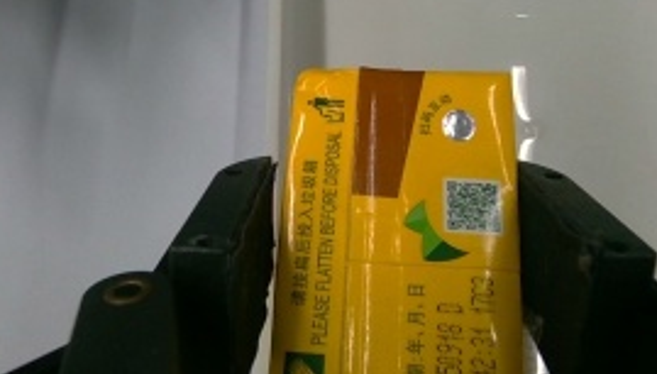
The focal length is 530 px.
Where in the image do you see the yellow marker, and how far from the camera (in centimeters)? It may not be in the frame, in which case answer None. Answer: None
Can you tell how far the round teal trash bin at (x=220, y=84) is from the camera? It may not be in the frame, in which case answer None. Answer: None
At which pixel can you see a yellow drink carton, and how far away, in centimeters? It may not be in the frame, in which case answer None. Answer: (x=401, y=257), 7.5 cm
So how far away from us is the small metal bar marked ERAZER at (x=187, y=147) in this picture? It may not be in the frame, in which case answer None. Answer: None
